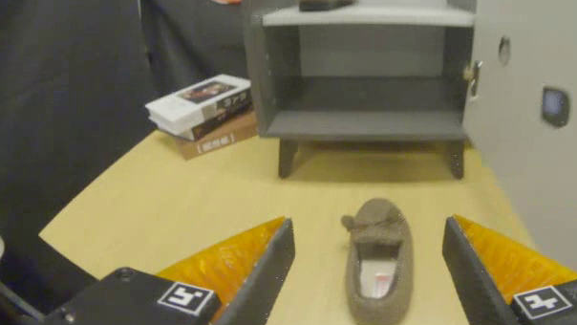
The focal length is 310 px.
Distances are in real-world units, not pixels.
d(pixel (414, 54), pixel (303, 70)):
27 cm
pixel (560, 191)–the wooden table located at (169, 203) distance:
62 cm
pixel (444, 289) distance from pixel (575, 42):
37 cm
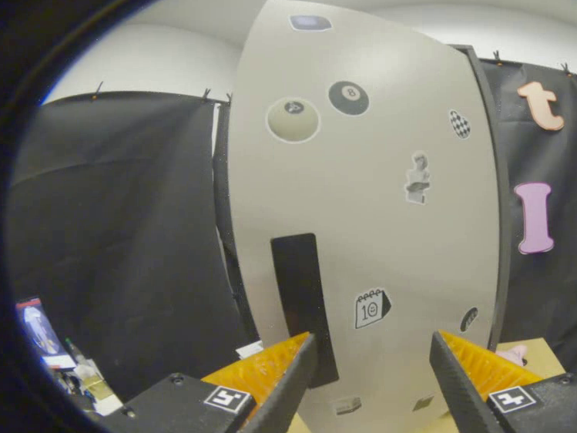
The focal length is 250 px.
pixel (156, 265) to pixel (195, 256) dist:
21 cm
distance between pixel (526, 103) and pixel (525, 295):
95 cm
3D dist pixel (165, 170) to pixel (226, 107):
56 cm
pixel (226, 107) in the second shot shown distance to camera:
136 cm
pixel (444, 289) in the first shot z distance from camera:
35 cm
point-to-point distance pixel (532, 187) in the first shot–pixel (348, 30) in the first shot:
56 cm
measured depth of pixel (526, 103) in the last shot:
58 cm
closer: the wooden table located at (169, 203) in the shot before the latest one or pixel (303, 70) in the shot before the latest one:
the wooden table located at (169, 203) in the shot before the latest one
